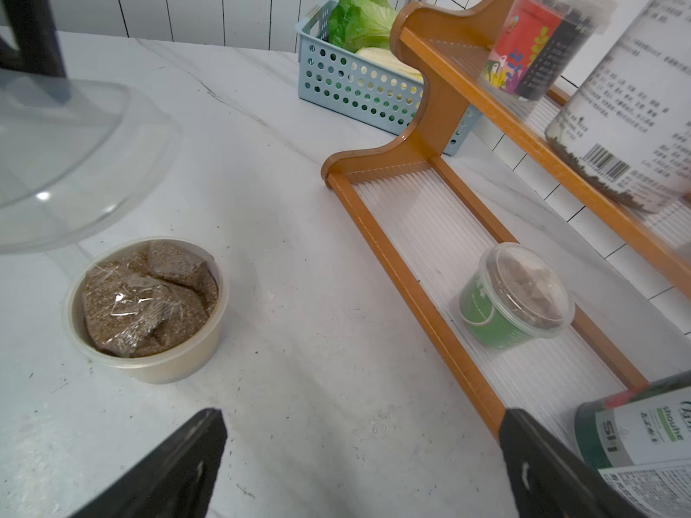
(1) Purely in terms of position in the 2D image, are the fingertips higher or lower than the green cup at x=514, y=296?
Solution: lower
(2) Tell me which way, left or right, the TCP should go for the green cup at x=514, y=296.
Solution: right
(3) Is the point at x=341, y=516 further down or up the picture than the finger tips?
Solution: down
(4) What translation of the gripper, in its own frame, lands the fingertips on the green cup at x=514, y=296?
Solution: right 11.2 cm, down 3.4 cm, forward 12.3 cm
